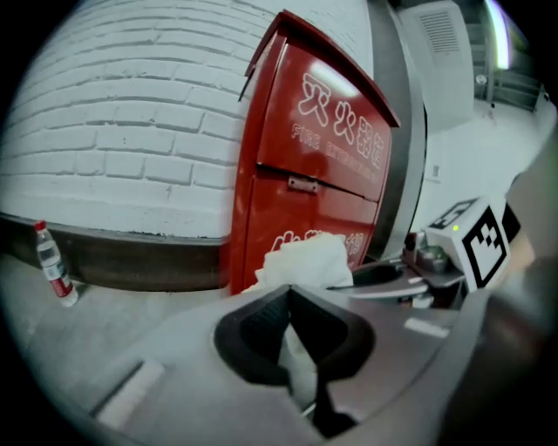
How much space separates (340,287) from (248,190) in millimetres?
133

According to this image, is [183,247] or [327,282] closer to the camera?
[327,282]

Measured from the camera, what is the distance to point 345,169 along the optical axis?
184 mm

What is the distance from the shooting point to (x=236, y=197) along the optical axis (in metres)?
0.126

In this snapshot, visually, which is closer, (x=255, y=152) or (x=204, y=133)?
(x=255, y=152)

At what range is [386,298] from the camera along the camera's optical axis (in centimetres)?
7.6

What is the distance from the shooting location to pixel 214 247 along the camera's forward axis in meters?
0.318

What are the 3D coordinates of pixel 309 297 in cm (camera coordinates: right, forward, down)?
(1.9, 8.5, 5.4)

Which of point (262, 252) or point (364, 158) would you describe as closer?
point (262, 252)

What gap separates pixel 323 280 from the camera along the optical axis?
107 mm

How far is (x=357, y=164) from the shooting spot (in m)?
0.196

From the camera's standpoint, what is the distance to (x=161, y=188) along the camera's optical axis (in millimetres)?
249

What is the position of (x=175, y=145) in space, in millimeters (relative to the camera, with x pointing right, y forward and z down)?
(-257, 237, -182)

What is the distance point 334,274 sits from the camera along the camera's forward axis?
0.111 meters

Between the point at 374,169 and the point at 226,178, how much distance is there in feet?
1.151

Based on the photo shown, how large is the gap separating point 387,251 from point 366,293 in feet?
1.607

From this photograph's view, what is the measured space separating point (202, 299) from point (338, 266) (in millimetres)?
383

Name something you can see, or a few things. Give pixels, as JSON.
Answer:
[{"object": "plastic bottle", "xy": [53, 266]}, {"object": "white brick wall", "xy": [131, 131]}]
